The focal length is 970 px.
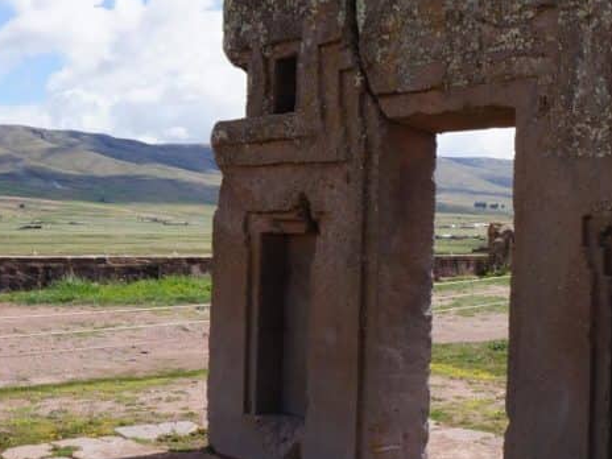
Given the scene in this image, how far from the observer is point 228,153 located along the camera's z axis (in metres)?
9.00

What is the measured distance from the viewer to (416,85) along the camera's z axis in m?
7.16

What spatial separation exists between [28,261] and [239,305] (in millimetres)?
12477

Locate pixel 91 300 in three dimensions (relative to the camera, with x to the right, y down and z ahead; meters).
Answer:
(-4.04, 1.35, 19.29)

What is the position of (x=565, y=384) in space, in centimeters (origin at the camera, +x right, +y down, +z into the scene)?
(162, 98, 598)

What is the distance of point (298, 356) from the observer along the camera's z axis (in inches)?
343

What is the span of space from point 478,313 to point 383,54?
41.3 feet

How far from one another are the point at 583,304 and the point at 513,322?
0.64 m

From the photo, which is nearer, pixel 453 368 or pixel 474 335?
pixel 453 368

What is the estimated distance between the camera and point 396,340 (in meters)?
7.66

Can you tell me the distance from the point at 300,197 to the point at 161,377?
218 inches

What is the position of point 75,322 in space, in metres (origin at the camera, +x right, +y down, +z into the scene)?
(-3.84, 1.57, 17.09)

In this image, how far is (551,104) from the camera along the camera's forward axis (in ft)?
20.0

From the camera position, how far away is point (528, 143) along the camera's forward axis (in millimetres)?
6240

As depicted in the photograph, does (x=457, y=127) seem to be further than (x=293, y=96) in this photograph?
No

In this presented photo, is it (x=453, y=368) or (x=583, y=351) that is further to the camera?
(x=453, y=368)

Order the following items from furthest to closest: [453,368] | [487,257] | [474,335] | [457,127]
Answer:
[487,257]
[474,335]
[453,368]
[457,127]

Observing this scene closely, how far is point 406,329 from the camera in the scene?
25.3ft

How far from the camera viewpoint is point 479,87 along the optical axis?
6.68 metres

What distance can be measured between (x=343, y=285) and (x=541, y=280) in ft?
6.52

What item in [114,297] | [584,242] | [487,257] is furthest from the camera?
[487,257]

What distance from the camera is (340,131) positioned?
778 cm

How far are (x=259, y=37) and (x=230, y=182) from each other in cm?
133
